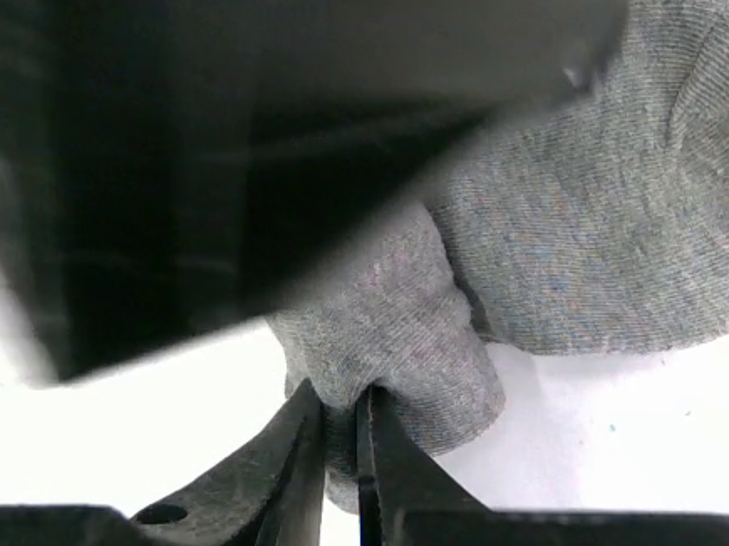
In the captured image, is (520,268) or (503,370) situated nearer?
(520,268)

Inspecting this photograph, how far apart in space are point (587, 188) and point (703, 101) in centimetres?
2.4

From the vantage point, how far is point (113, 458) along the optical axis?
18.6 cm

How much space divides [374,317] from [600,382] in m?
0.063

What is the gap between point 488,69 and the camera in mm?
70

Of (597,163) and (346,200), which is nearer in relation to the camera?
(346,200)

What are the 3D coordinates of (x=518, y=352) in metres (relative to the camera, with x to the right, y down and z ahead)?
(0.036, 0.019, 0.155)

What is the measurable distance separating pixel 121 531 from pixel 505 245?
108mm

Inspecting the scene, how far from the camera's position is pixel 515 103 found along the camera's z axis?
0.077 meters

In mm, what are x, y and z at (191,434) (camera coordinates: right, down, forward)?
(-48, 45, 179)

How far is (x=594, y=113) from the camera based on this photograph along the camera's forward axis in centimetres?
12.6

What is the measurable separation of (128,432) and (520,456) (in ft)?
0.354

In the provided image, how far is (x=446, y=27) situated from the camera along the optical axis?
0.062 m

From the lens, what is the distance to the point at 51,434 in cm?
19.0

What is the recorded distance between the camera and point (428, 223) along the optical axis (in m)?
0.131

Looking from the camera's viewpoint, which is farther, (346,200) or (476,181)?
(476,181)

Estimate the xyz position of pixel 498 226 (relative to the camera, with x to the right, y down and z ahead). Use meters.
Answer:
(0.027, -0.009, 0.131)

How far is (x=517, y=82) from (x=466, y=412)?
7.6cm

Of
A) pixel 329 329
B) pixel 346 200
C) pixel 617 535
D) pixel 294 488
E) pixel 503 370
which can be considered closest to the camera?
pixel 617 535

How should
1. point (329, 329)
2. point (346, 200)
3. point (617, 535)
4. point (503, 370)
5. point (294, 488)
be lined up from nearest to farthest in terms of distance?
point (617, 535)
point (346, 200)
point (294, 488)
point (329, 329)
point (503, 370)

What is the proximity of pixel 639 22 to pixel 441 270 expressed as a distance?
5.7 cm

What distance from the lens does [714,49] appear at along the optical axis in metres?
0.115

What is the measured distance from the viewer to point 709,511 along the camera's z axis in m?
0.151
